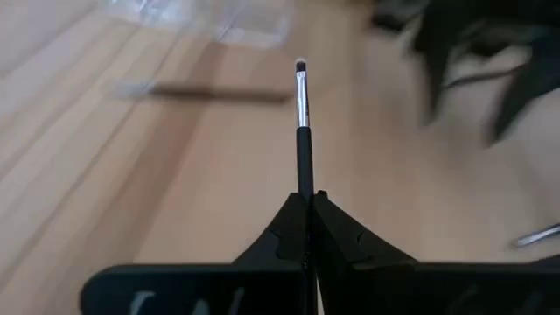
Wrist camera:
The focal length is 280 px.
How far from the camera would you say point (236, 106) is? Roughly is fine.
Answer: 224 mm.
Does the camera see point (542, 31) at a greater distance than point (402, 98)?
Answer: No.
what depth is point (368, 97) at
Roughly is fine.
Answer: 257 mm.
Straight-line distance, point (453, 212) to point (542, 31)? Roughly is fine.
Answer: 123 mm.
Estimate depth: point (232, 241). Roughly is fine.
Answer: 158 mm.
What's the distance to point (453, 212) from the camera position? Roughly is fine.
Answer: 194 mm.
Let me know the depth of point (206, 157). Roughly is fine.
Answer: 190 mm.
